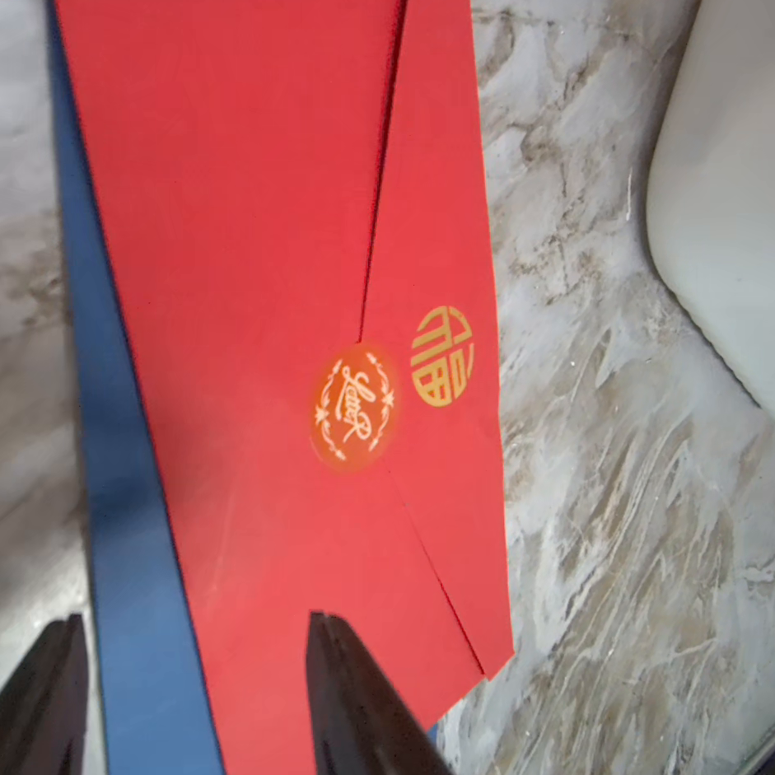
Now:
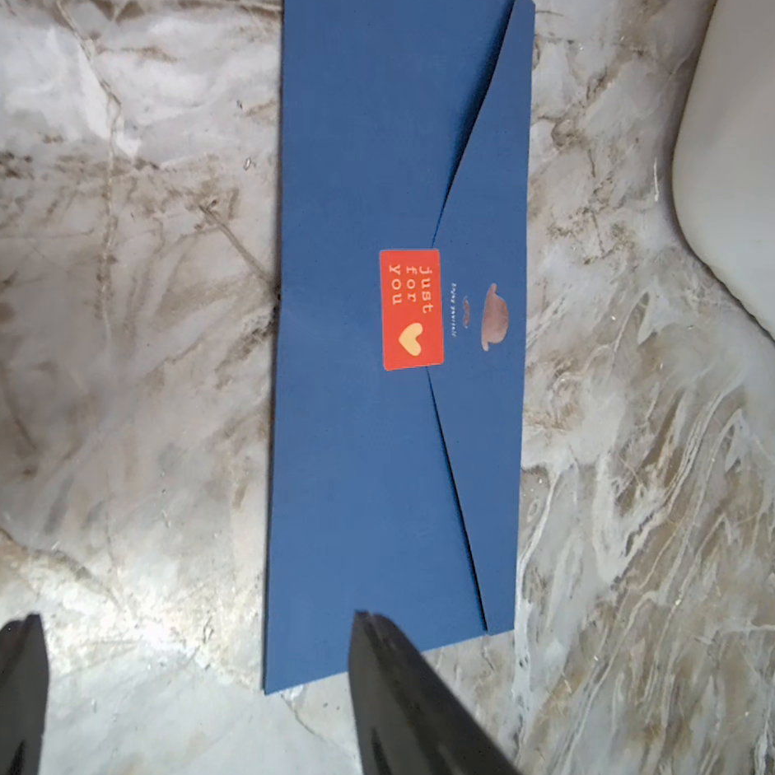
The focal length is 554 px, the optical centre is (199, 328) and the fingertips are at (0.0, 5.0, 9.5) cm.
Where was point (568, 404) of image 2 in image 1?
[518, 472]
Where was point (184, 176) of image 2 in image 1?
[1, 247]
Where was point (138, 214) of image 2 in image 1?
out of view
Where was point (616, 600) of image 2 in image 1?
[552, 669]
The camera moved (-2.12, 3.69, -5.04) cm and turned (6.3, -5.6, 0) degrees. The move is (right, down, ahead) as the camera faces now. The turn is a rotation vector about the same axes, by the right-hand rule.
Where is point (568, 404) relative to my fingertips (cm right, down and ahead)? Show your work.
In image 1: (518, 472)
Lens distortion: small
With the camera's turn undone = (518, 472) rotated by (-6.3, 5.6, 0) degrees = (609, 551)
Shift in y = 551 − 404 = 147 px
Pixels from centre = 551 − 328 = 223 px
Depth = (focal length × move down − pixels from centre × move ahead) / shift = (554 × 3.69 − 223 × (-5.04)) / 147 = (2044.26 − (-1123.92)) / 147 = 3168.18 / 147 = 21.6 cm
Right of the camera ≈ 14.5 cm
Down from the camera ≈ 2.8 cm
Offset = (right, down, depth) − fingertips = (14.5, 2.8, 21.6) − (0.0, 5.0, 9.5) = (14.5, -2.2, 12.1) cm
Between the fingers? no
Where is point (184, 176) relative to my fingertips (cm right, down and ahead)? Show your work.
In image 1: (1, 247)
Lens distortion: small
With the camera's turn undone = (1, 247) rotated by (-6.3, 5.6, 0) degrees = (62, 310)
Shift in y = 310 − 176 = 134 px
Pixels from centre = 310 − 328 = -18 px
Depth = (focal length × move down − pixels from centre × move ahead) / shift = (554 × 3.69 − (-18) × (-5.04)) / 134 = (2044.26 − 90.72) / 134 = 1953.54 / 134 = 14.6 cm
Right of the camera ≈ -0.4 cm
Down from the camera ≈ -3.8 cm
Offset = (right, down, depth) − fingertips = (-0.4, -3.8, 14.6) − (0.0, 5.0, 9.5) = (-0.4, -8.8, 5.1) cm
Between the fingers? no
